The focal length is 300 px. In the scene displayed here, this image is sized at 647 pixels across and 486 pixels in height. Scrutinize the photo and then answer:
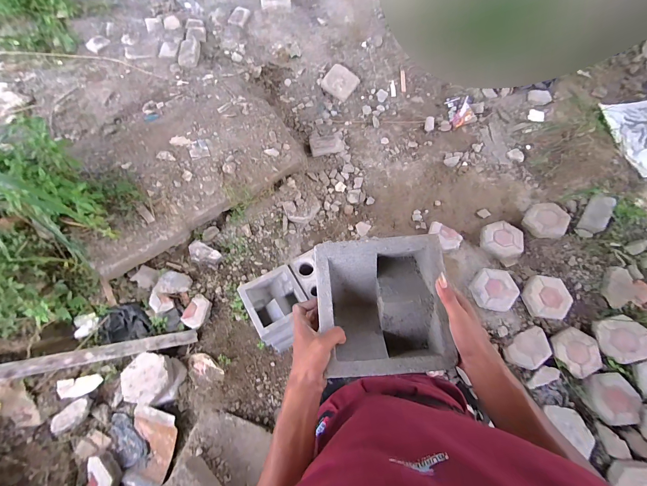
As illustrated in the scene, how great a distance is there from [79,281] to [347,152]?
1593mm

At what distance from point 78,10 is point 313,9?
1492 millimetres

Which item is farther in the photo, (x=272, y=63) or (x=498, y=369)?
(x=272, y=63)

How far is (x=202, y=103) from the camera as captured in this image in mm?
1675

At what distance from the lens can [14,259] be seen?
1212 mm

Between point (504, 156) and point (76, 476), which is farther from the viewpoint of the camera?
point (504, 156)

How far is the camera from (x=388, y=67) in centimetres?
212.7

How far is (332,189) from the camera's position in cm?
184.5

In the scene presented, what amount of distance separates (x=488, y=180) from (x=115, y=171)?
2.03m

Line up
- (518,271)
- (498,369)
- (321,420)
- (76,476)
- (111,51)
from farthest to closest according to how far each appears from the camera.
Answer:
1. (111,51)
2. (518,271)
3. (76,476)
4. (321,420)
5. (498,369)

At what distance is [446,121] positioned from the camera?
78.71 inches

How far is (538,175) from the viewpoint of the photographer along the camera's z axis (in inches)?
70.60

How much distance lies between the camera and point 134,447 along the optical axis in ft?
4.25

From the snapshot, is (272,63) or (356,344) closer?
(356,344)

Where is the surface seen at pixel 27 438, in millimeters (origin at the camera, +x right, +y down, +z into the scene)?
(-1236, 816, 1255)

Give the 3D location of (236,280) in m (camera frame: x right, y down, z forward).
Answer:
(-0.471, 0.204, 1.619)

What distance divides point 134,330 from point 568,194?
8.107 feet

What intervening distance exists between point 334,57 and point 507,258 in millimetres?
1702

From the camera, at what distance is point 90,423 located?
1.31 m

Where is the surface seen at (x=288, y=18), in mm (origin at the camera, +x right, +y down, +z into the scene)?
(-241, -1524, 2043)

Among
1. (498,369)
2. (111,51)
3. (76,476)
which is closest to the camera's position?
(498,369)

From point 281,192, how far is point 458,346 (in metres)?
1.45

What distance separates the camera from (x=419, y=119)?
203.0 centimetres
